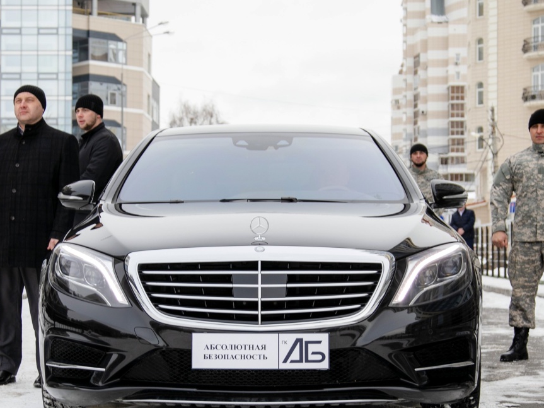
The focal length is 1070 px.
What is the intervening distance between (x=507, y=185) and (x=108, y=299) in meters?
5.02

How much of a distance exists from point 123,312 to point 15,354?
8.28 feet

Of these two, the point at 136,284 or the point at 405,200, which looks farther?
the point at 405,200

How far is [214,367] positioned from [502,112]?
188 feet

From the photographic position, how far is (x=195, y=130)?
21.9 ft

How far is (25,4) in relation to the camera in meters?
75.7

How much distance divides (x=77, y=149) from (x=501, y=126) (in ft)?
180

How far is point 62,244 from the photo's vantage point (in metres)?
5.23

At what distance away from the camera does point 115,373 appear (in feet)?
15.6

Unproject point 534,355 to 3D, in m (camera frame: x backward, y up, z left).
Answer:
(-8.75, -1.25, -2.16)

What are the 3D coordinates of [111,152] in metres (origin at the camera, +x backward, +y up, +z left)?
(-8.25, 0.39, 1.23)

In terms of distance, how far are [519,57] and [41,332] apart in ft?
186

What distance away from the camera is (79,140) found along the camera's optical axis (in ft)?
28.9

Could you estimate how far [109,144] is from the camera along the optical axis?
8.29 metres

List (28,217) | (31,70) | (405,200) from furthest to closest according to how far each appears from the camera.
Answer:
1. (31,70)
2. (28,217)
3. (405,200)

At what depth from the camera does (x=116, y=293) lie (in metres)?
4.80

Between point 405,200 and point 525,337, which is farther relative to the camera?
point 525,337

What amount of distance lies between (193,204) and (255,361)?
48.1 inches

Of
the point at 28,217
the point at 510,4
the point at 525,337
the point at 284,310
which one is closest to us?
the point at 284,310

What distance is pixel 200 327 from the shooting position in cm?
467

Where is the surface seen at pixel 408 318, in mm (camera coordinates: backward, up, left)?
(-4698, -505, -599)

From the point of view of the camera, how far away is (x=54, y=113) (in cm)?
7535

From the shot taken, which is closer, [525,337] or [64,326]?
[64,326]
